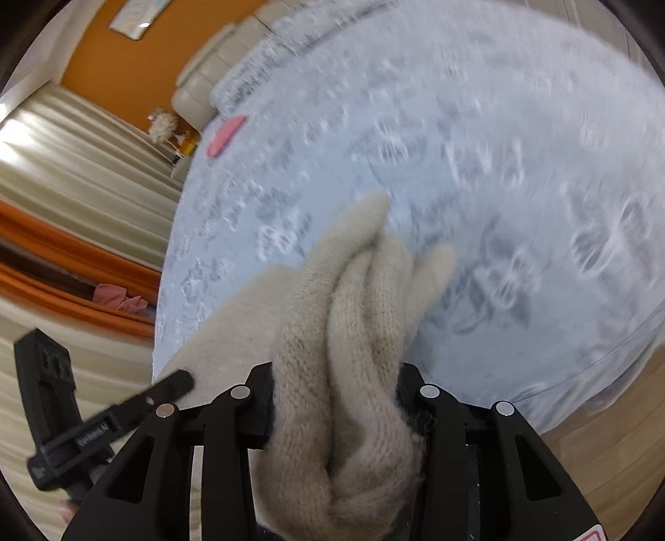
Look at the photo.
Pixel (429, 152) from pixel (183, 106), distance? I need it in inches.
77.7 in
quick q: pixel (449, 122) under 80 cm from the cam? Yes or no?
Yes
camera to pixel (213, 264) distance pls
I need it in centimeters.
59.8 cm
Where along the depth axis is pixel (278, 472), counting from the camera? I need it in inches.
2.6 in
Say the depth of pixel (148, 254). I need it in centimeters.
140.9 cm
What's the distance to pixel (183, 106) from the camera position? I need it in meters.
1.358 m
